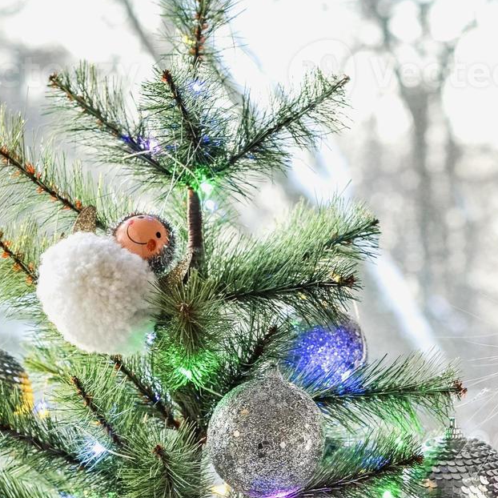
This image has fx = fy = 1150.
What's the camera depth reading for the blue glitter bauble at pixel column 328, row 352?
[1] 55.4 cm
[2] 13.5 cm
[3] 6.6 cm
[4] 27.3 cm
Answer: 1
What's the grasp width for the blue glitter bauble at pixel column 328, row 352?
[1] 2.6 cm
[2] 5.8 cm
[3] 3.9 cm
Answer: 3
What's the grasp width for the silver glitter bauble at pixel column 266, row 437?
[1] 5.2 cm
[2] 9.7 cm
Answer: 1
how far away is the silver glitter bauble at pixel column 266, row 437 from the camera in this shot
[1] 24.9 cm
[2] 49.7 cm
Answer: 2
